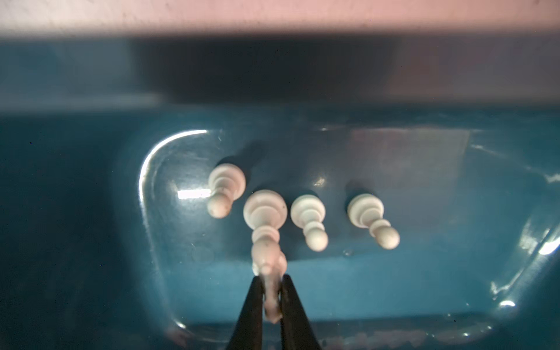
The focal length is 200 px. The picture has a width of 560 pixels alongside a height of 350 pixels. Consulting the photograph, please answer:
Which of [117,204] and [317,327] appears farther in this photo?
[317,327]

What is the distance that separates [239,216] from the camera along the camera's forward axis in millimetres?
96

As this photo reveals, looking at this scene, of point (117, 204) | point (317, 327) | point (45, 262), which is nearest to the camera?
point (45, 262)

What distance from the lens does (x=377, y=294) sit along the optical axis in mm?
120

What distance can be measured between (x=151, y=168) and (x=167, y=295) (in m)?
0.074

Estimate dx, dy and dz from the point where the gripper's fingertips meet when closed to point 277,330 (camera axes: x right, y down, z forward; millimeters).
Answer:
(7, 45, 33)

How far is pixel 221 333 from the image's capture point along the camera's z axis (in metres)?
0.125

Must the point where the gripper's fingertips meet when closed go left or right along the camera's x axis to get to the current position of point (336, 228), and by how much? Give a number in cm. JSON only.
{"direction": "right", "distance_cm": 3.5}

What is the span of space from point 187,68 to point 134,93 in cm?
2.4

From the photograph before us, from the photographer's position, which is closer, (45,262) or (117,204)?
(45,262)

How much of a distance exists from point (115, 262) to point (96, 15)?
9.0cm

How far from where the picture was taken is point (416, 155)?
0.284 ft

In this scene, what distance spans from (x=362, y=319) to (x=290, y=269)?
6.6 cm

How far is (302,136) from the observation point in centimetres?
8.2

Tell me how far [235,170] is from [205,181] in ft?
0.052

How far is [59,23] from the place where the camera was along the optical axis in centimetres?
6.8

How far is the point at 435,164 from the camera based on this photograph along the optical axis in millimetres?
88

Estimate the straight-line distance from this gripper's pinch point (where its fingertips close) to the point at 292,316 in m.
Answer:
0.029

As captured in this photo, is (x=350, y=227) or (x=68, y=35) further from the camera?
(x=350, y=227)

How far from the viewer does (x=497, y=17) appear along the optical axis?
0.234 ft

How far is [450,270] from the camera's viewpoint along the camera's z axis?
114mm

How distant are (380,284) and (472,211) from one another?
59mm

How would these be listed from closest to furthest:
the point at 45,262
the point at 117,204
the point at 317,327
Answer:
the point at 45,262 < the point at 117,204 < the point at 317,327

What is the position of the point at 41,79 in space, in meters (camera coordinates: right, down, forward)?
(-0.086, -0.034, 0.074)

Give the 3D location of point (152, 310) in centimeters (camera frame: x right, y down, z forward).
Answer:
(-6.5, 7.1, 10.9)

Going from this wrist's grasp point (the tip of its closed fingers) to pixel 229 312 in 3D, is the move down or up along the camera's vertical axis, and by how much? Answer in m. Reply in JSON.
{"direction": "down", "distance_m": 0.030}

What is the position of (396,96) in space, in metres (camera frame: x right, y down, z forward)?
(0.052, -0.030, 0.080)
